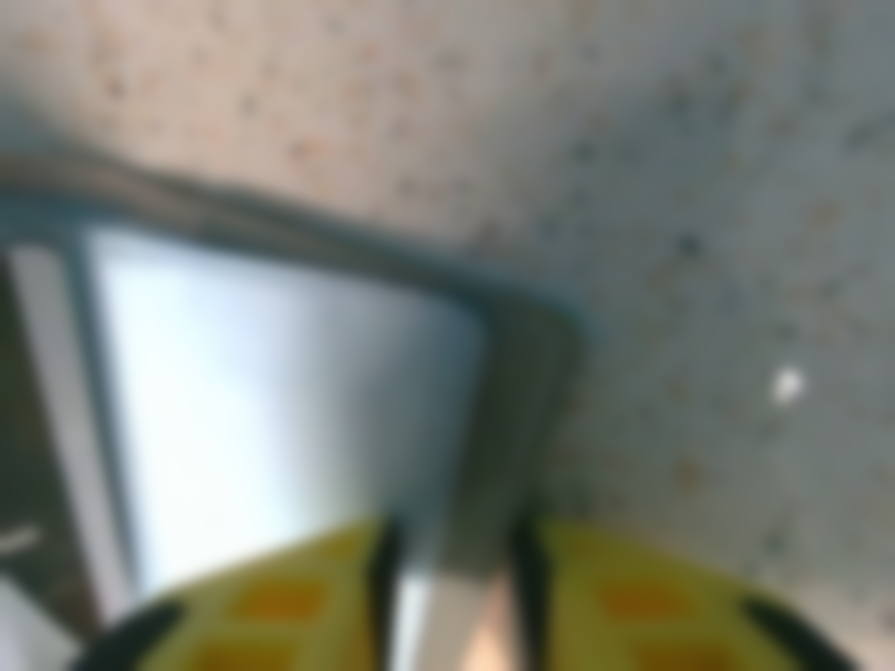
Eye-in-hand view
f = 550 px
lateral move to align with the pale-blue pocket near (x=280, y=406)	left by 29 mm
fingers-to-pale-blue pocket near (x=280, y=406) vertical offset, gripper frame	up by 23 mm
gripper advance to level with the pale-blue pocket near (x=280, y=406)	7 mm
